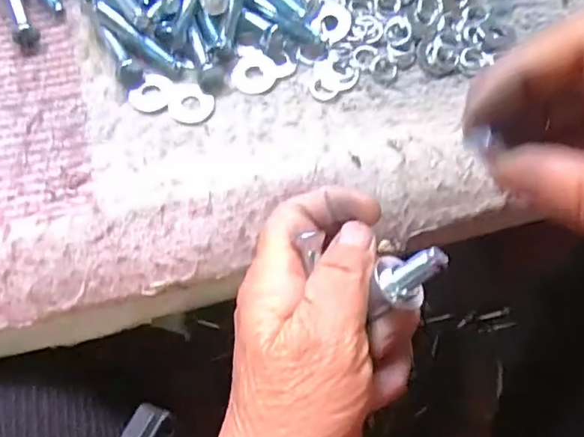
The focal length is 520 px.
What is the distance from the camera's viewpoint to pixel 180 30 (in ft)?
0.829

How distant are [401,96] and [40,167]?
17.5cm

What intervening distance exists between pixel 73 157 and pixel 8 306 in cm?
7.1

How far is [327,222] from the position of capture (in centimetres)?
21.5

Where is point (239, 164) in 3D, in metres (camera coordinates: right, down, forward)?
(-0.024, -0.025, 0.236)

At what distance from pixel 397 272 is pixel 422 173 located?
0.233ft

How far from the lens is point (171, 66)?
0.254 metres

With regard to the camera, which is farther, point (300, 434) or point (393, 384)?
point (393, 384)

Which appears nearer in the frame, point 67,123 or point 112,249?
point 112,249

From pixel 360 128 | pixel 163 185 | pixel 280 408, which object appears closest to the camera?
pixel 280 408

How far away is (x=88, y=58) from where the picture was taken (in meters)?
0.259

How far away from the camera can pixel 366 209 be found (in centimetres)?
20.7

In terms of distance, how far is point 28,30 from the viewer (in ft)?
0.830

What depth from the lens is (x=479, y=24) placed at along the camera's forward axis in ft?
0.935

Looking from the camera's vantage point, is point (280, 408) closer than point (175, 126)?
Yes

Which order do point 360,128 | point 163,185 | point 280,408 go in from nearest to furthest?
point 280,408 < point 163,185 < point 360,128

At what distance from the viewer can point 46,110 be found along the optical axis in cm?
24.2

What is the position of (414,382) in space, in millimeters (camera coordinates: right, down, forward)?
(146, 198, 640)

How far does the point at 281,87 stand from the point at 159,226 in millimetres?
93

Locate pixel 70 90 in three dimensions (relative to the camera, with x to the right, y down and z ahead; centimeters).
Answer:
(-10.8, -6.2, 24.9)

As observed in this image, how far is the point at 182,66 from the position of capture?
25.7cm

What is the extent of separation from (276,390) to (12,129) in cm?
17.0

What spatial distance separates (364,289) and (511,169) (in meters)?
0.062
